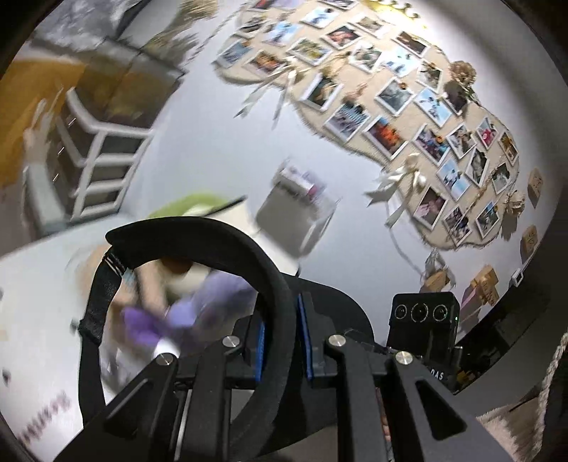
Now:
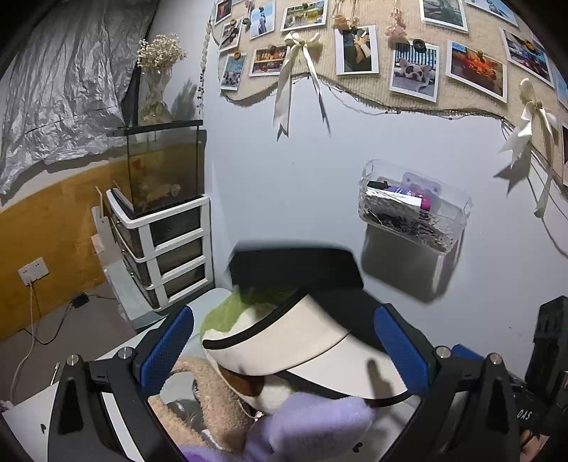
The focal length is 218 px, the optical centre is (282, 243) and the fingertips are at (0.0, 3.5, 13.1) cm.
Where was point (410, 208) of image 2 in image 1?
[303, 189]
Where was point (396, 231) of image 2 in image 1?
[289, 198]
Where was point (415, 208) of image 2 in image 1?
[306, 190]
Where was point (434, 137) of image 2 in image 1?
[335, 159]
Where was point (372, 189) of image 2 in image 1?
[285, 171]
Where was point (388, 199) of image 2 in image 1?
[292, 180]
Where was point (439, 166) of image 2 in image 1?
[331, 175]
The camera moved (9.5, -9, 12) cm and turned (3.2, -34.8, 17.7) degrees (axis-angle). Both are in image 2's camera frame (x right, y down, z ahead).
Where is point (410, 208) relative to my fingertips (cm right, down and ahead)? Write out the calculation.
Match in image 1: (303, 189)
Lens distortion: significant, but it mostly cancels in the depth
Corrected for the turn = (303, 189) rotated by (-3.2, 34.8, -17.7) degrees = (439, 161)
Parallax in y = 161 - 208 = -47 px
Pixels from centre = 161 - 243 = -82 px
Depth = (focal length * move down - pixels from centre * move ahead) / parallax = (218 * (-9) - (-82) * 12) / (-47) = (-1962 - (-984)) / (-47) = -978 / (-47) = 20.8 cm
Right of the camera: about 14.2 cm
Down from the camera: about -3.9 cm
From the fingertips = (right, down, depth) - fingertips = (14.2, -3.9, 20.8) - (0.0, 3.5, 13.1) = (14.2, -7.4, 7.7) cm
Would the fingertips close on that exact spot? no
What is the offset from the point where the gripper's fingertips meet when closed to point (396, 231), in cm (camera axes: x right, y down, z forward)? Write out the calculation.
Match in image 1: (289, 198)
Lens distortion: significant, but it mostly cancels in the depth
Corrected for the turn = (289, 198) rotated by (-3.2, 34.8, -17.7) degrees = (423, 179)
Parallax in y = 179 - 231 = -52 px
Pixels from centre = 179 - 243 = -64 px
Depth = (focal length * move down - pixels from centre * move ahead) / parallax = (218 * (-9) - (-64) * 12) / (-52) = (-1962 - (-768)) / (-52) = -1194 / (-52) = 23.0 cm
Right of the camera: about 13.3 cm
Down from the camera: about -1.4 cm
From the fingertips = (right, down, depth) - fingertips = (13.3, -1.4, 23.0) - (0.0, 3.5, 13.1) = (13.3, -4.9, 9.9) cm
Would the fingertips close on that exact spot? no
